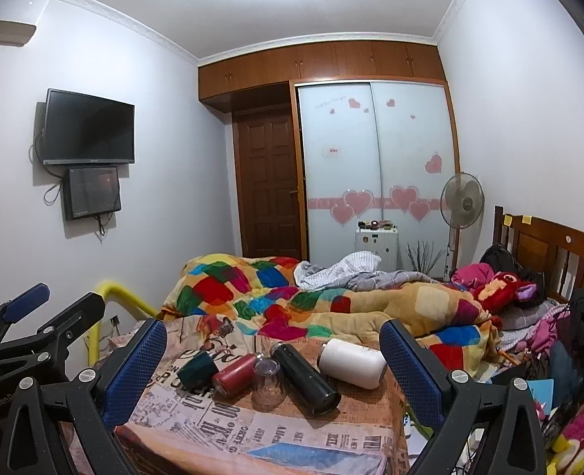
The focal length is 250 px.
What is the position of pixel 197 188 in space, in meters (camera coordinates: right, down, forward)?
(-0.949, -0.509, 2.431)

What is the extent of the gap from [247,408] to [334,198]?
6.871 feet

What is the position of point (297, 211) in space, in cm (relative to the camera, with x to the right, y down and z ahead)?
(6.2, -31.1, 303.3)

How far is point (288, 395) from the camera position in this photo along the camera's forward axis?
1.502 ft

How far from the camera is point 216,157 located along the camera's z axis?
280.7cm

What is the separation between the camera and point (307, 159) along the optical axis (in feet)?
7.62

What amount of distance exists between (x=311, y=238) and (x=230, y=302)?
5.037 ft

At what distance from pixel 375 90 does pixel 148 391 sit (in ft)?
8.60

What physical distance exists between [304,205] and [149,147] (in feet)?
4.81

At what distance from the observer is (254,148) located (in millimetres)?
3011

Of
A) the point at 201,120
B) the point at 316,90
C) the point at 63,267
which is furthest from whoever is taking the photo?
the point at 201,120

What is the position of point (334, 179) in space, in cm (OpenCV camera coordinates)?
(39.8, -53.9, 230.2)

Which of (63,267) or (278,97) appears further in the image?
(278,97)

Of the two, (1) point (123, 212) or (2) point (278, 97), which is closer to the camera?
(1) point (123, 212)

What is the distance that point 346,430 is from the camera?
35.4cm

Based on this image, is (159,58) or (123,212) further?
(159,58)

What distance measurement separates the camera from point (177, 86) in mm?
1961

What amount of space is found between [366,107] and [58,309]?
2796mm

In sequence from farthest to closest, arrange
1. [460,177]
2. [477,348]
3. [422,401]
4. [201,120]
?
[201,120] → [460,177] → [477,348] → [422,401]

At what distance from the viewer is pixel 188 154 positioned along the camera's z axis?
88.69 inches

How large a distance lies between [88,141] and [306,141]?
1834mm

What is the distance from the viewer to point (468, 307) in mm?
710

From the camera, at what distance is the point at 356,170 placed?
2.24 metres
